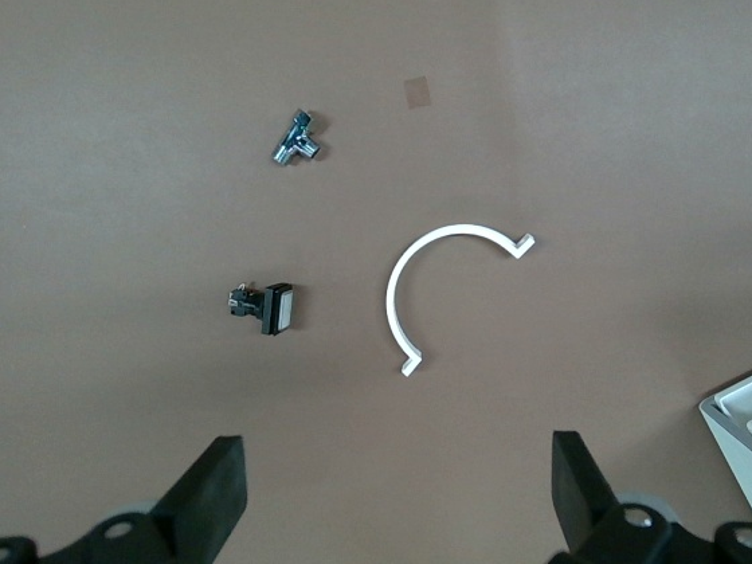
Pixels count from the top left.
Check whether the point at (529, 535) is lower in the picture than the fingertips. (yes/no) yes
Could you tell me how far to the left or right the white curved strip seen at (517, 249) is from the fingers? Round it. 10 cm right
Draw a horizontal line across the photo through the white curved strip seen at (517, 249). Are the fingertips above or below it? below
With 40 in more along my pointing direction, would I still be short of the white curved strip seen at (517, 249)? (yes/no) no
